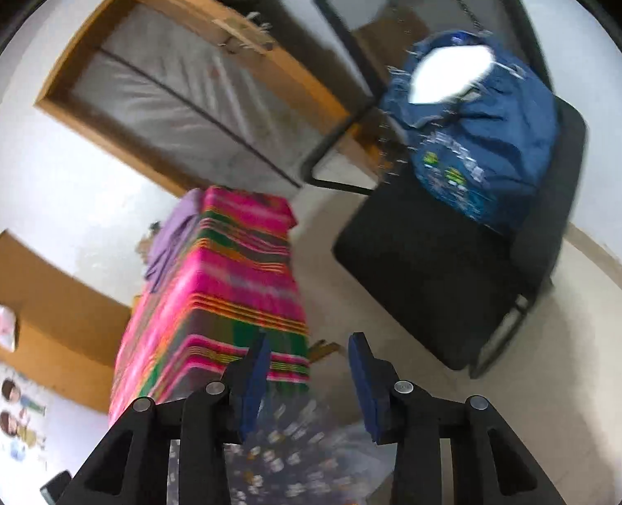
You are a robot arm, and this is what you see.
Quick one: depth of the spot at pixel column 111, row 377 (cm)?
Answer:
Approximately 105.7 cm.
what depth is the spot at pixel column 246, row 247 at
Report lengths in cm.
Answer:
Approximately 44.4 cm.
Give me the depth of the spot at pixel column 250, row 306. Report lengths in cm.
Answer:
Approximately 32.2 cm.
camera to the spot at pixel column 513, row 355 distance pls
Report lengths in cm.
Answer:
Approximately 48.2 cm.
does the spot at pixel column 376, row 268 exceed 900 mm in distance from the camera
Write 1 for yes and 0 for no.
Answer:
0
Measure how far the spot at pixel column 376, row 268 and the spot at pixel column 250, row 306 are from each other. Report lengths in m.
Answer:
Approximately 0.274 m.
